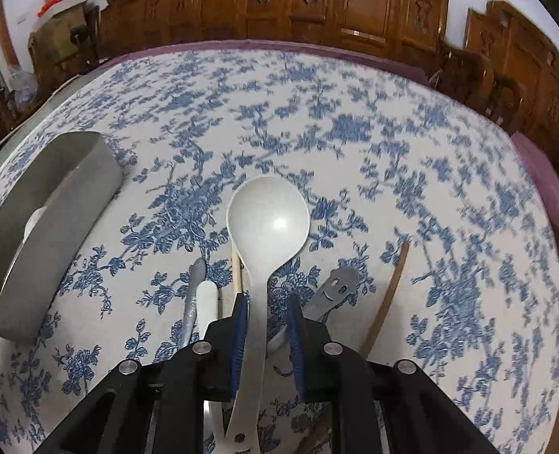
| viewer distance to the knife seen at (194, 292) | 15 cm |
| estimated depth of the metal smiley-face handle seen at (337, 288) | 15 cm |
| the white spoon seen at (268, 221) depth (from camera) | 17 cm |
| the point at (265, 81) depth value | 32 cm |
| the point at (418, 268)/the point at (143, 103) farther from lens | the point at (143, 103) |
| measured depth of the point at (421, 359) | 12 cm |
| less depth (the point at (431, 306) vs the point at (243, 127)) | the point at (431, 306) |
